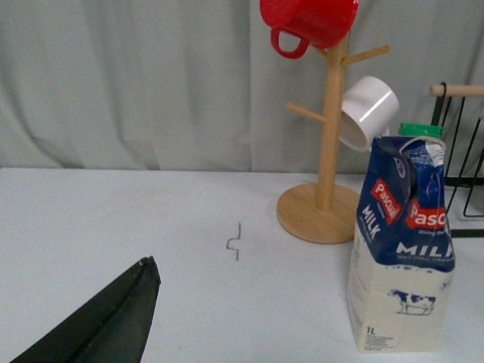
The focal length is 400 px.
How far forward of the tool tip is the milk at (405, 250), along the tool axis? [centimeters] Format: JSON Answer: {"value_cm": 15.4}
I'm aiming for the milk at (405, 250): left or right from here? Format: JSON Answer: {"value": "right"}
